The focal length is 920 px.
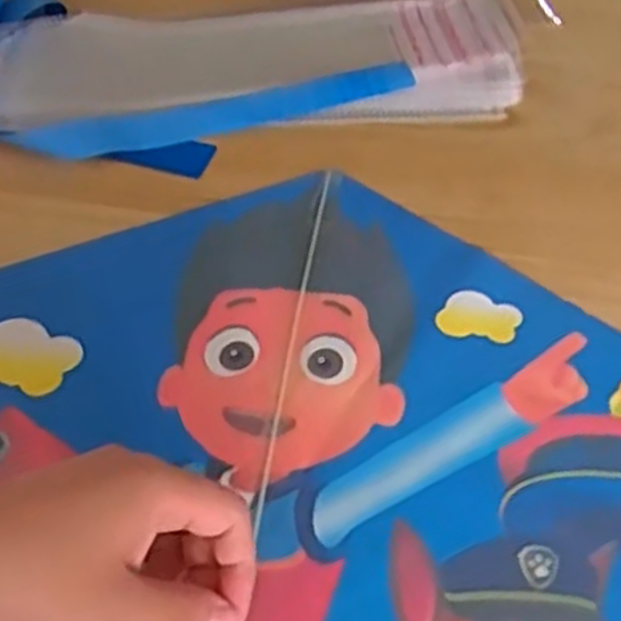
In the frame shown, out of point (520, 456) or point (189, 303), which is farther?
point (189, 303)

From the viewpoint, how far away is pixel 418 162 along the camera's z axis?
2.053 ft

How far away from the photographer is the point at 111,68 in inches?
25.71

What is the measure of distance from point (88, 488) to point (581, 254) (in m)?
0.345

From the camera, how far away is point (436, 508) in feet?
1.529

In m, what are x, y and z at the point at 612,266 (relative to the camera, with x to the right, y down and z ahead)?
(0.186, -0.027, 0.565)

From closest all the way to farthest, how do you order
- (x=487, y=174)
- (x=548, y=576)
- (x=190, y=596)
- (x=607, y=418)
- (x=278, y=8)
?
(x=190, y=596)
(x=548, y=576)
(x=607, y=418)
(x=487, y=174)
(x=278, y=8)

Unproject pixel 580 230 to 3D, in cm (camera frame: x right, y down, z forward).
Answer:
(17.3, -5.1, 58.4)

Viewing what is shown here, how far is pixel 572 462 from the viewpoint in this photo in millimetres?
480

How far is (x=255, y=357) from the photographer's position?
0.523 m

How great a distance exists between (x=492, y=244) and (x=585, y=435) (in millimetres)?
147

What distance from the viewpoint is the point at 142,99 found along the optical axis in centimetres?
64.5

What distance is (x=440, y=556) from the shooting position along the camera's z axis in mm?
452

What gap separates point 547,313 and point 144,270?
0.244 m

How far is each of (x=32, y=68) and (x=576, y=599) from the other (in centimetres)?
50.1

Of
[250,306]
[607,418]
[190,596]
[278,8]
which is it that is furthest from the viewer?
[278,8]

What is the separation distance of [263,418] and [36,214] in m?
0.220

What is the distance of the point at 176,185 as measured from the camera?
24.01 inches

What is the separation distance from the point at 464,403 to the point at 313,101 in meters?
0.267

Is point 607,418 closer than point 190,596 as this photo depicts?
No

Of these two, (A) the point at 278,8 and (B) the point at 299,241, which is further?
(A) the point at 278,8

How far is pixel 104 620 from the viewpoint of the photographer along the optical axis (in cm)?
36.2

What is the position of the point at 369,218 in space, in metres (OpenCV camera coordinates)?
(0.038, -0.060, 0.594)
